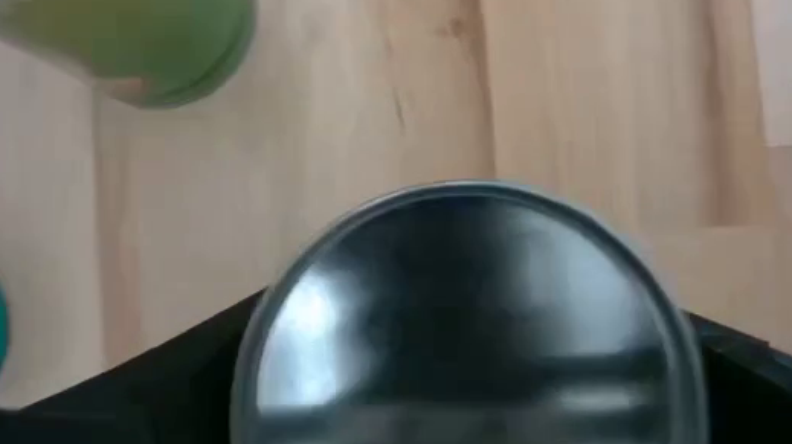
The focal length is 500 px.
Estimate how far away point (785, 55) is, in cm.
16.8
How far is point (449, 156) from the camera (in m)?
0.169
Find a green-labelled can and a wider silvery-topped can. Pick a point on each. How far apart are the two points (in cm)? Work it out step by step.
Green-labelled can: at (132, 9), depth ≈ 11.5 cm
Wider silvery-topped can: at (472, 357), depth ≈ 7.2 cm
Gap in the image plane ≈ 10.1 cm
Depth gap = 11.5 − 7.2 = 4.3 cm
Straight-line distance = √(gap in the image plane² + depth gap²) = √(10.1² + 4.3²) = 11.0 cm
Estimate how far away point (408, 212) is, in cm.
7.3
